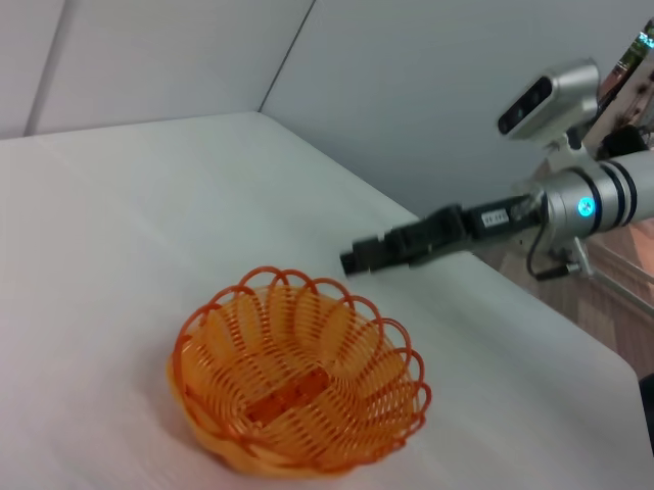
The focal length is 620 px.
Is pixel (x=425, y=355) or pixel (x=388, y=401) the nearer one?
pixel (x=388, y=401)
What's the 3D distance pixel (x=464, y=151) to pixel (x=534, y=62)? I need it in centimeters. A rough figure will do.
14
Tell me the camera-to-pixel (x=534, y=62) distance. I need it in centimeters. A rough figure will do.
78
